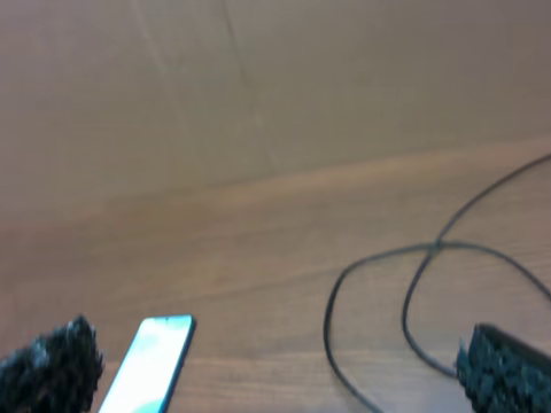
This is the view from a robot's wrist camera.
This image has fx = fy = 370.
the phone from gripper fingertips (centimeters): 38.0
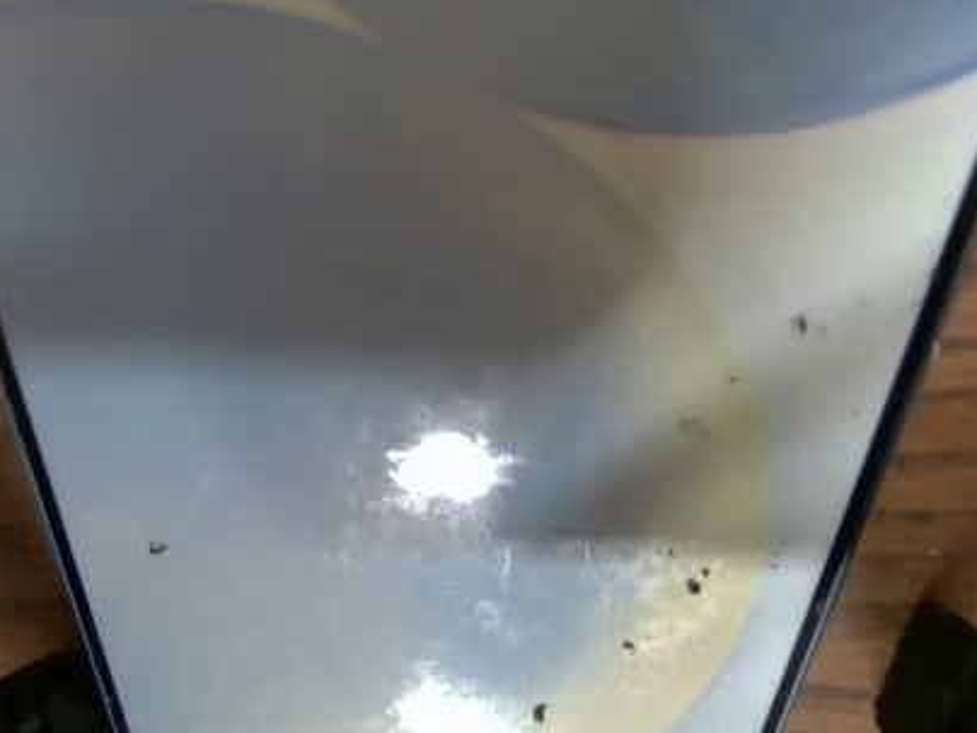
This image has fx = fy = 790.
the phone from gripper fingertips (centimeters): 5.6
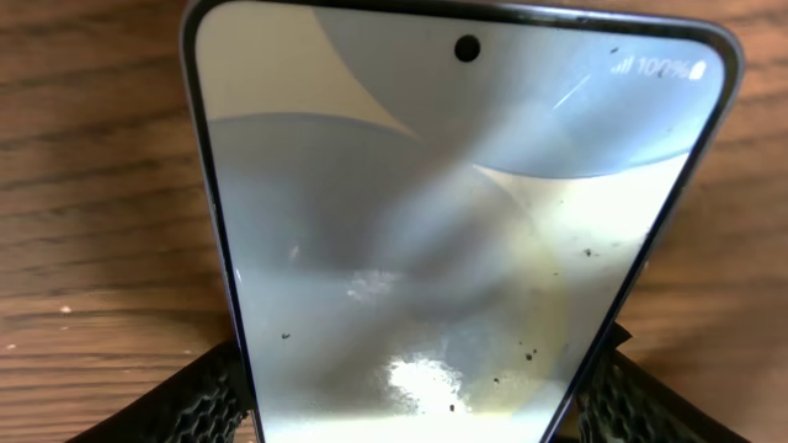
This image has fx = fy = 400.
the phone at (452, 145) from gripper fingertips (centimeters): 5.6
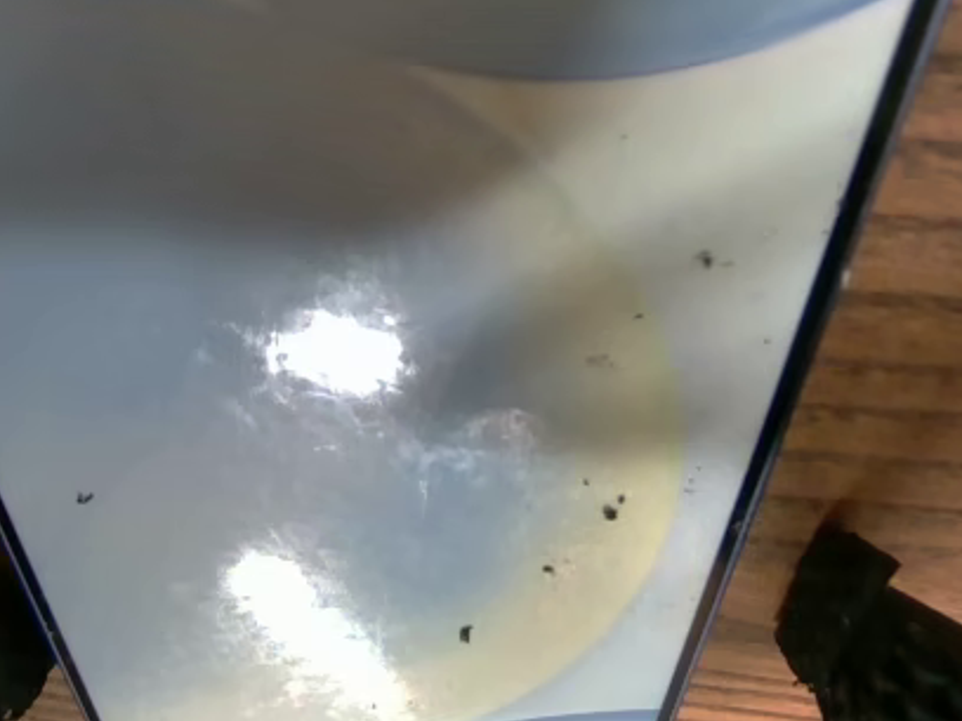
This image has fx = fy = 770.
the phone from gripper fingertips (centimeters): 5.5
